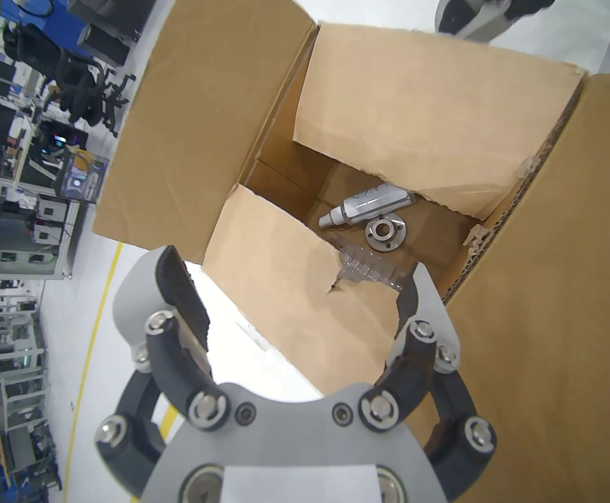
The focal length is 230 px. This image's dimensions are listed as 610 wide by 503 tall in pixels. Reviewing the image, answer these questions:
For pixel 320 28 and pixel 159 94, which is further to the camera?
pixel 320 28

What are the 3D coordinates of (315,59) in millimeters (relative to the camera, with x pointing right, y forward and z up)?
(21, 247, 220)

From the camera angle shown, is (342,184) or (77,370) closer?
(342,184)

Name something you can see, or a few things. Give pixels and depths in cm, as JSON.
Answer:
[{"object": "round metal flange", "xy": [385, 232], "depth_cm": 32.8}, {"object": "white tube", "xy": [368, 205], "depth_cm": 31.9}]

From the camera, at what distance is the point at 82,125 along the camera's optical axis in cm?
298.2

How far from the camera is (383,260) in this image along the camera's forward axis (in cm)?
31.8

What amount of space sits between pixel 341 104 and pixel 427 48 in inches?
3.39

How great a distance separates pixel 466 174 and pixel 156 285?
8.82 inches

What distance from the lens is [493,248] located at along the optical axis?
0.442ft

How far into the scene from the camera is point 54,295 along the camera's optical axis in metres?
3.18

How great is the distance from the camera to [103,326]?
2.20 m

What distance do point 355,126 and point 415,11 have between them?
1.000 ft

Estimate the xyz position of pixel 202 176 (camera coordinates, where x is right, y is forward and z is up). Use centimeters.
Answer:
(-10.4, 24.8, 8.5)

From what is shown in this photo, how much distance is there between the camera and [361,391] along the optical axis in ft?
0.20

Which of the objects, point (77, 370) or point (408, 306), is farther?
point (77, 370)

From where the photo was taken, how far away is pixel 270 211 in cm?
23.6

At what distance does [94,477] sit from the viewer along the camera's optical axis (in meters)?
2.16

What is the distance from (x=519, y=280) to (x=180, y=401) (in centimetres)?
17.0
